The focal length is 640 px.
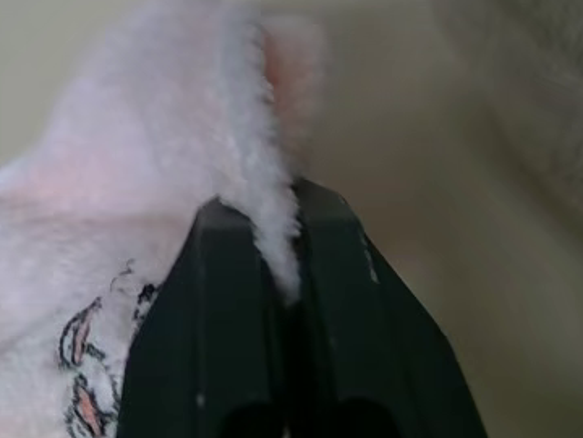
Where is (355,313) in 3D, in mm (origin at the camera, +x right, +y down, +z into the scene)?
(6, 10, 68)

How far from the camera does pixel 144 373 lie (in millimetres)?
64

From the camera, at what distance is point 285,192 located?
3.17 inches

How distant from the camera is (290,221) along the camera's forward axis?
3.05 inches

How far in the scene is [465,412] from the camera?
6.6cm

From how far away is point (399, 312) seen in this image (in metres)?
0.07

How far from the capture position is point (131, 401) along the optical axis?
0.06m

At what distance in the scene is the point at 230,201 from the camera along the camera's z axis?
0.08 meters

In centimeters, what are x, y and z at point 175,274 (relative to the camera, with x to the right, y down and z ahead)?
(-1.3, 0.6, 7.1)

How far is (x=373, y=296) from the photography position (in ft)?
0.23

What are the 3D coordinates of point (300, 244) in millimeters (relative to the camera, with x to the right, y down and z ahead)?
(1, 3, 76)

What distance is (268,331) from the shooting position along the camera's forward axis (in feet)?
0.22
